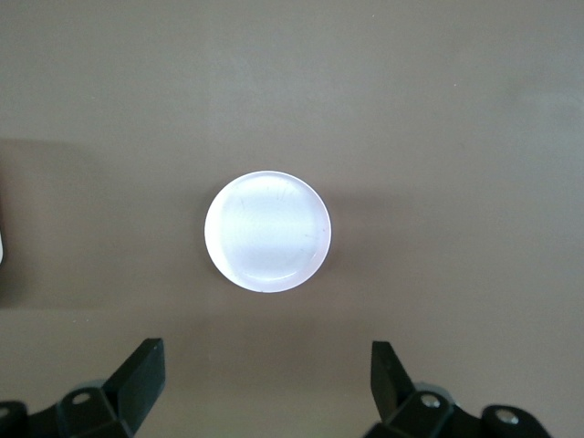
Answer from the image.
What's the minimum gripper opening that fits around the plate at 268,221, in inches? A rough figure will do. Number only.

7

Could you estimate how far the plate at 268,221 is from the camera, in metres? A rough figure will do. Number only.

0.53

